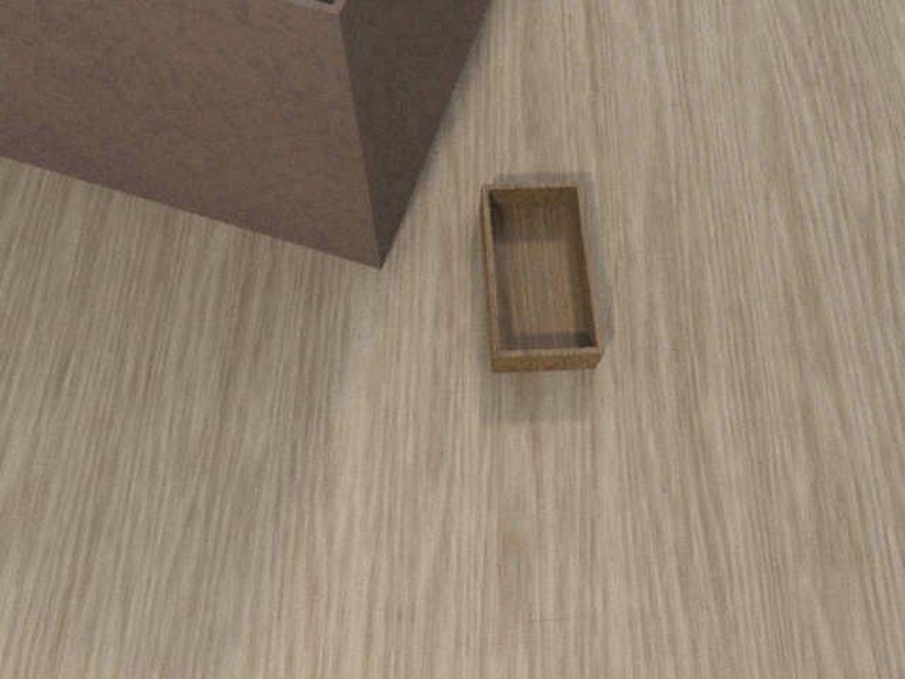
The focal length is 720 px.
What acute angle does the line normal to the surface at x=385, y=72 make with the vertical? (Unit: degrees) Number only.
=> 90
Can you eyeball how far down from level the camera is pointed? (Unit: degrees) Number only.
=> 69
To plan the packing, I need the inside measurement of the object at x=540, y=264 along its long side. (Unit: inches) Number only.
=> 2.8
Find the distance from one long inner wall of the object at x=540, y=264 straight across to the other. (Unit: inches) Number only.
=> 1.5
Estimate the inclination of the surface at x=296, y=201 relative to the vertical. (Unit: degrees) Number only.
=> 0
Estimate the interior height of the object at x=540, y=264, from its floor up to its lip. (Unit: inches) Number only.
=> 0.6
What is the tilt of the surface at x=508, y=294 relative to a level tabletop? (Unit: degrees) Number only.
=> 0
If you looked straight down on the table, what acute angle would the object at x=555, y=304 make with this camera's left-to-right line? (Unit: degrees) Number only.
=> 87
